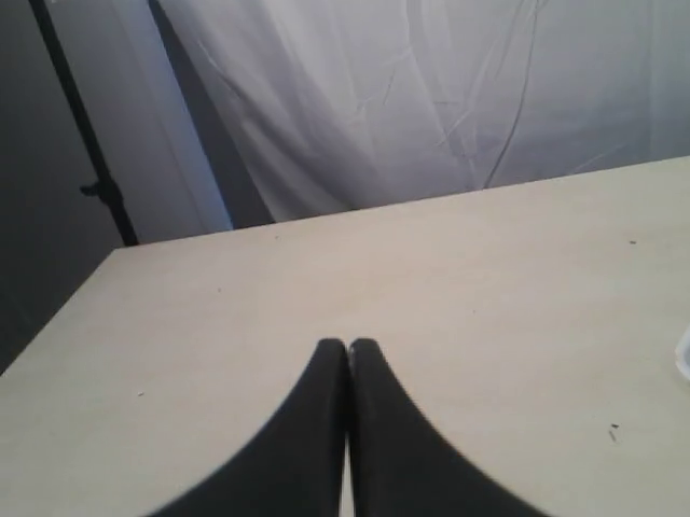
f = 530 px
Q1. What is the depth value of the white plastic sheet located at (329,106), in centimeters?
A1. 80.0 centimeters

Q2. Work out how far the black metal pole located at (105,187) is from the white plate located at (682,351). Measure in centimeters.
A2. 76.8 centimeters

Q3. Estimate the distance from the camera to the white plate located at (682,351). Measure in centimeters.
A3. 37.7 centimeters

